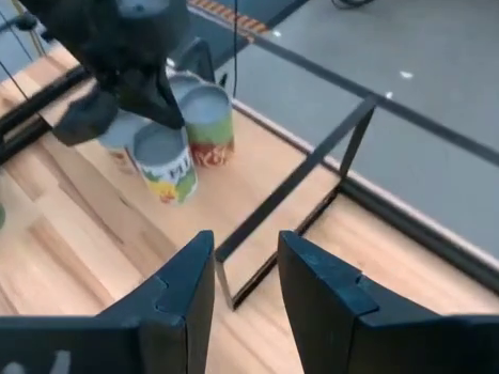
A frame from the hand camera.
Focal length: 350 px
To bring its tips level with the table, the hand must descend 31.4 cm.
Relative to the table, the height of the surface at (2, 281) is 0.0 cm.
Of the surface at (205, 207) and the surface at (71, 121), the surface at (205, 207) is lower.
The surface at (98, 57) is 23.7 cm above the table.
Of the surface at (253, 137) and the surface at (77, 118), the surface at (77, 118) is higher.
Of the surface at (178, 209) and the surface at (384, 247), the surface at (384, 247) is lower.
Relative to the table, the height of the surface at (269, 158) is 4.4 cm.
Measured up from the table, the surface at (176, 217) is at 4.4 cm.
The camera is 41.8 cm above the table.
